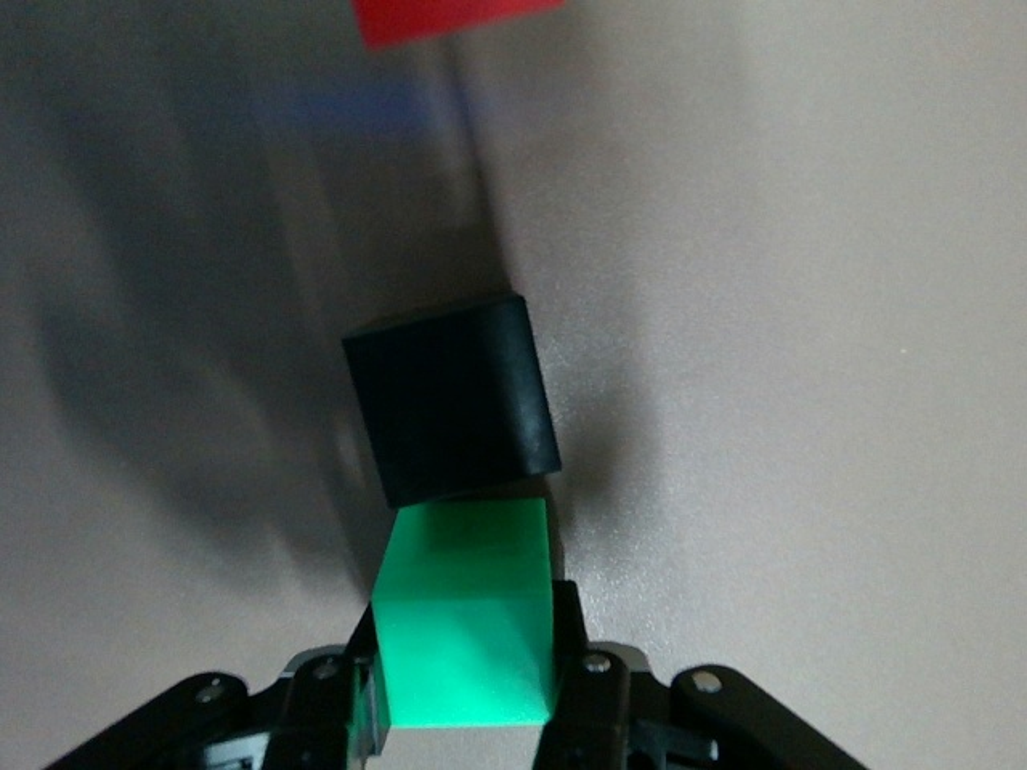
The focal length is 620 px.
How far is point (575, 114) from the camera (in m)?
0.14
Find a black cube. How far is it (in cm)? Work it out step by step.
Position in the image: (451, 403)
Opposite edges: (431, 311), (474, 492)
Apparent span = √((474 - 431)² + (492 - 311)²) = 186 px
Physical span ≈ 3.9 cm
Depth = focal length × physical span / apparent span = 620 × 3.9 / 186 = 13.0 cm
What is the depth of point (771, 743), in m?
0.09
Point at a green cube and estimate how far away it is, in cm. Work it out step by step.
Position in the image: (466, 620)
Opposite edges: (373, 620), (553, 611)
Apparent span = √((553 - 373)² + (620 - 611)²) = 180 px
Physical span ≈ 3.6 cm
Depth = focal length × physical span / apparent span = 620 × 3.6 / 180 = 12.4 cm
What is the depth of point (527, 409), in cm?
12.8
